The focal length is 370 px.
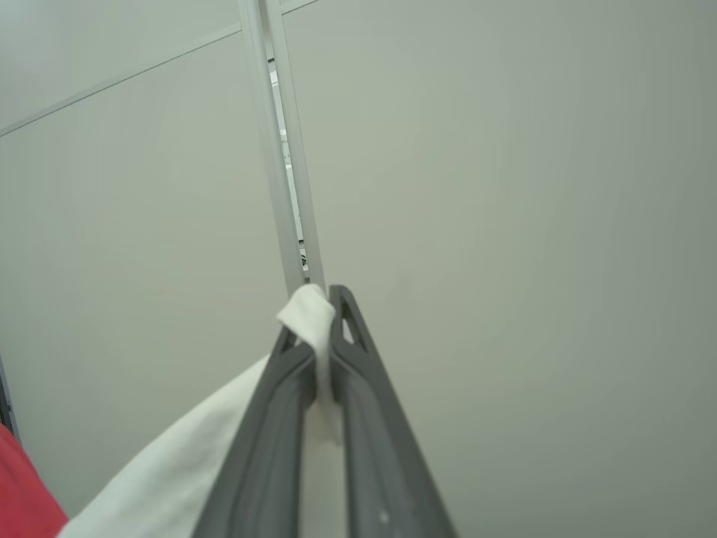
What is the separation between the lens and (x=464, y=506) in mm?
694

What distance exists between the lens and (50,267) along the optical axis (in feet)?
2.672

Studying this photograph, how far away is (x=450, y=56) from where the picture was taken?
22.61 inches

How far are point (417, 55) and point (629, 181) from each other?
0.374 meters

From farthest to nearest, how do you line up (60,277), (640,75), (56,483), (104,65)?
(56,483)
(60,277)
(104,65)
(640,75)

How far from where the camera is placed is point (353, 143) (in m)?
0.664

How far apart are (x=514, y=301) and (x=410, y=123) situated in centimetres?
34.5

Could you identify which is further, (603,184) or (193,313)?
(193,313)

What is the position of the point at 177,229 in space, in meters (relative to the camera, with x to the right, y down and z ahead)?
(-0.384, -0.082, 0.741)

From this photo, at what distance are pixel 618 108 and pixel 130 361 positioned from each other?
104.6cm

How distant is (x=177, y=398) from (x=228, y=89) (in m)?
0.676

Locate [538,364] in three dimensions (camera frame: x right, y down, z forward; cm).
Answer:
(29.5, 15.8, 64.9)

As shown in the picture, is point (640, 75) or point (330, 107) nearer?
point (640, 75)

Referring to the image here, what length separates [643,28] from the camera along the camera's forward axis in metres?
0.511

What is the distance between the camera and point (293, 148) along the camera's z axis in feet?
2.171

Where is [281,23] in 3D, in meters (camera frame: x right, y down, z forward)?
(-0.127, -0.409, 0.598)

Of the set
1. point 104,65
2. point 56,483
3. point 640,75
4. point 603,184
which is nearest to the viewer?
point 640,75

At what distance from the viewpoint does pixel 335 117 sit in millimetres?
647

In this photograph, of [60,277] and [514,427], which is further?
[60,277]

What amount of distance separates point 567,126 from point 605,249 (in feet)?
0.649

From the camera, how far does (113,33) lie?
27.30 inches

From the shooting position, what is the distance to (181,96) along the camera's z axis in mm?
690

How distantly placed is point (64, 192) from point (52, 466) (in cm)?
77.0
